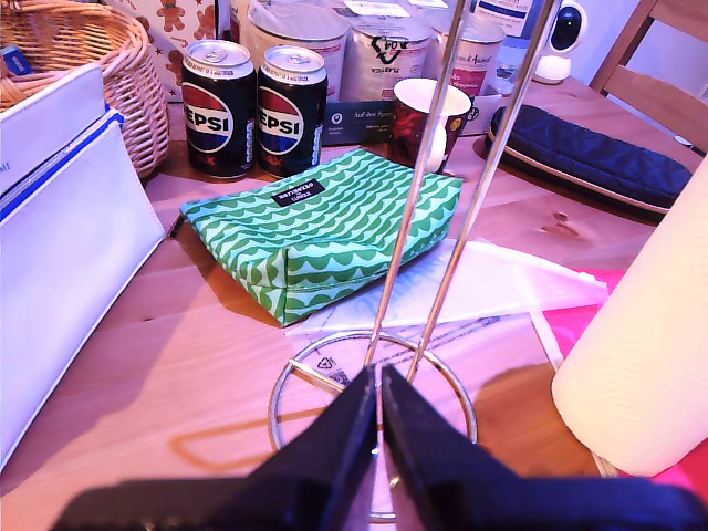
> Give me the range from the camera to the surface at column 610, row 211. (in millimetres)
566
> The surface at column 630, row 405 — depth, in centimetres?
30.2
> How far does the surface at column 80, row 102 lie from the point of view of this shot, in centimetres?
31.0
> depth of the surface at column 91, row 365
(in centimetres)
32.6
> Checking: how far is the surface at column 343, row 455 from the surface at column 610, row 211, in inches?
22.3
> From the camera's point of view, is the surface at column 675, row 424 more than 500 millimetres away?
no
